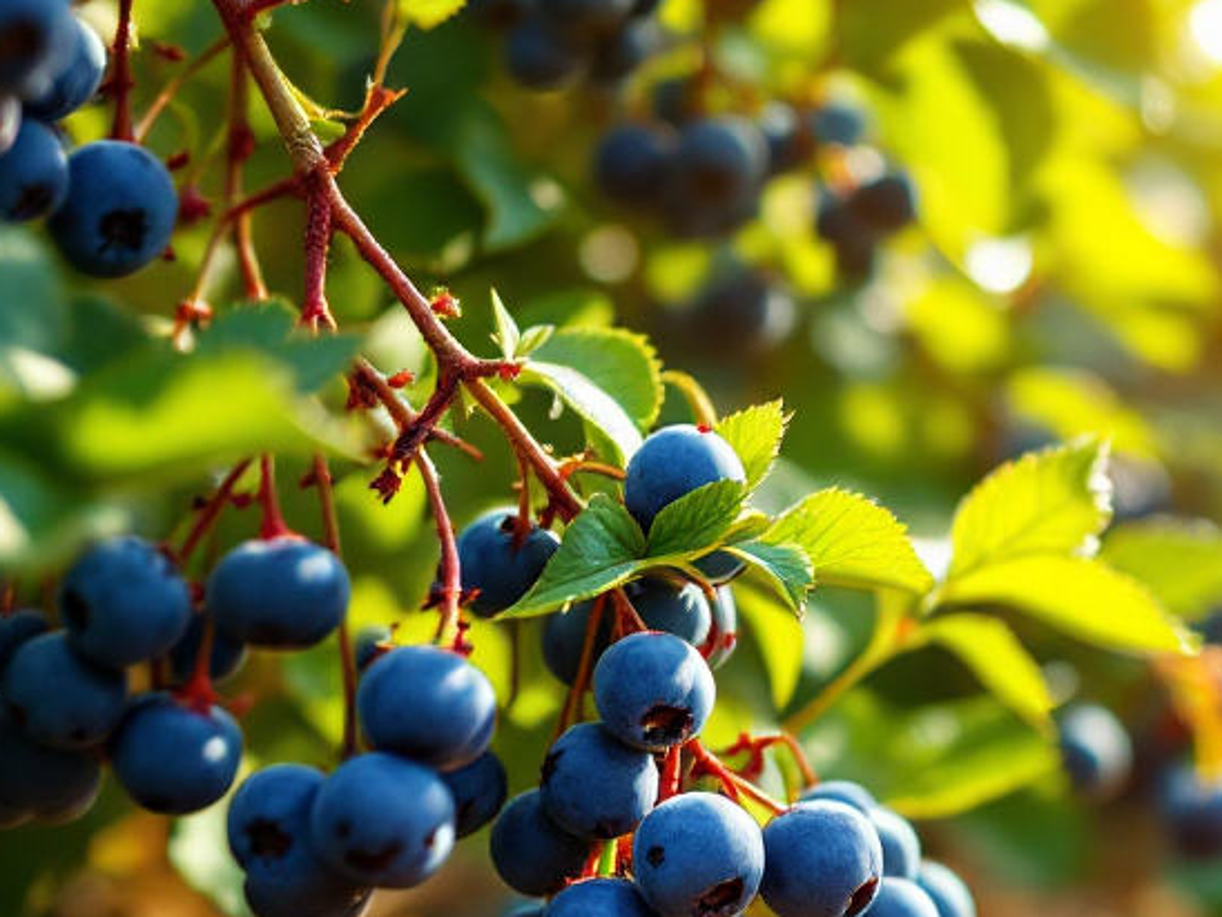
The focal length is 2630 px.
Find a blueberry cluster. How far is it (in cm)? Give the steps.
Position in the image: (373, 797)
Edges: (253, 913), (487, 681)
Apparent size = sqrt((487 - 253)**2 + (913 - 681)**2) = 330 px
Real size ~ 3.5 cm
Distance = focal length * real size / apparent size = 2630 * 3.5 / 330 = 27.9 cm
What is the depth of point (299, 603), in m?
0.275
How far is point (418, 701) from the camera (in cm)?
27.5
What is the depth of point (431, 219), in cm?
35.9
